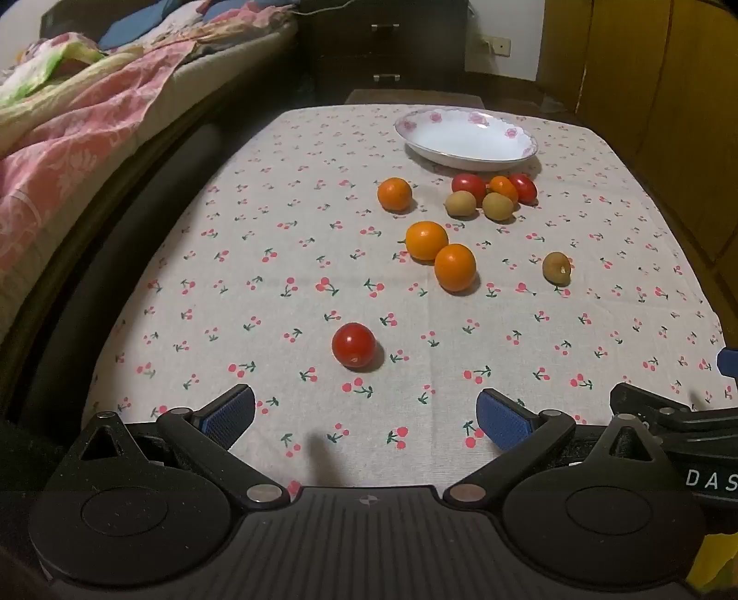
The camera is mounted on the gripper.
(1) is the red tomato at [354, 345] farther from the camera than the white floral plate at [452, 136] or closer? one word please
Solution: closer
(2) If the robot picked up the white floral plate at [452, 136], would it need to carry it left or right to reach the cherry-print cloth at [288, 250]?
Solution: left
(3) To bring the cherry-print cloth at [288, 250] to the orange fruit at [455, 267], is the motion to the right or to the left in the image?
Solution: right
